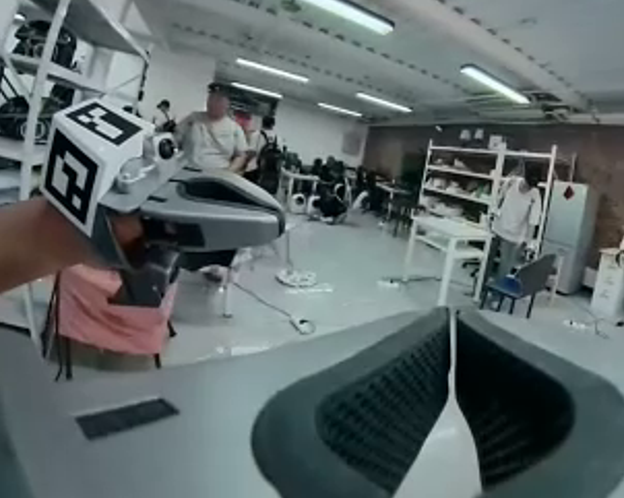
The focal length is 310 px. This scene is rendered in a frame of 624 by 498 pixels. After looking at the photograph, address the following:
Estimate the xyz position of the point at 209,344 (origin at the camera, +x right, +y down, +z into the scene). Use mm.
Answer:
(-719, 658, 2369)

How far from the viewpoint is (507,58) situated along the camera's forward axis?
8.714ft

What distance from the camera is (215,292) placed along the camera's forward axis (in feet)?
10.26

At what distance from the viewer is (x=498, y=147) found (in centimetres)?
453.2

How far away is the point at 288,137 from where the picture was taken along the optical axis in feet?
22.16

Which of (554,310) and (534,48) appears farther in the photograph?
(554,310)

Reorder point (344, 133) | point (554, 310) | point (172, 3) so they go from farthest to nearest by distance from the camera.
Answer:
point (344, 133) > point (172, 3) > point (554, 310)

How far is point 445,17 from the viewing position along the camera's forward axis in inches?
91.24

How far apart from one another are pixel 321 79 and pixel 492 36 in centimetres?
411.3

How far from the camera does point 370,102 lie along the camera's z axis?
6.30m

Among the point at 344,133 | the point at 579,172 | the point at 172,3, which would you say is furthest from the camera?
the point at 344,133

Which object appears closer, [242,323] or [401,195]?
[242,323]

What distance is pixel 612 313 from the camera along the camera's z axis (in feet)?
9.48

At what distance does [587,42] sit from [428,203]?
4482mm

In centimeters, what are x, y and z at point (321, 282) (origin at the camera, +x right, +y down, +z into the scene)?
(9.8, 36.6, 369.9)

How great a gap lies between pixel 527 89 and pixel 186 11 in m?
5.85

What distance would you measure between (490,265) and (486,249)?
0.819 ft

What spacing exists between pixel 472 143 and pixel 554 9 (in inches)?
152.75

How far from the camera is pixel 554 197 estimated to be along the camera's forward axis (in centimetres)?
353.4

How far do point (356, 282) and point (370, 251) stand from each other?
4.732ft

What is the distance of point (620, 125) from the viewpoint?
2.78 m

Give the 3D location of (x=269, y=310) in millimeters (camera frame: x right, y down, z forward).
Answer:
(-370, 532, 2953)

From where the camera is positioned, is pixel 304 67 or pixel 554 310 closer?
pixel 554 310
